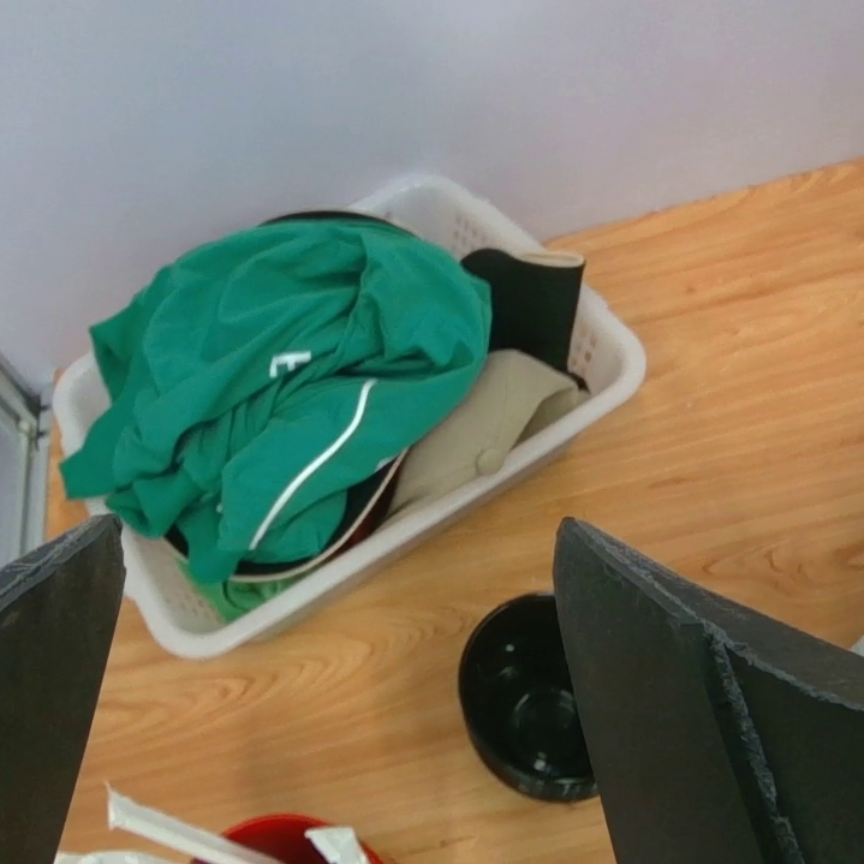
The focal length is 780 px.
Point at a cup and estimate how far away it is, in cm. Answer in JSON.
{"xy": [518, 696], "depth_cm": 43.9}
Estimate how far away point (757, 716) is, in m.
0.075
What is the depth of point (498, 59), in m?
0.550
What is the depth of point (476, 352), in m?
0.428
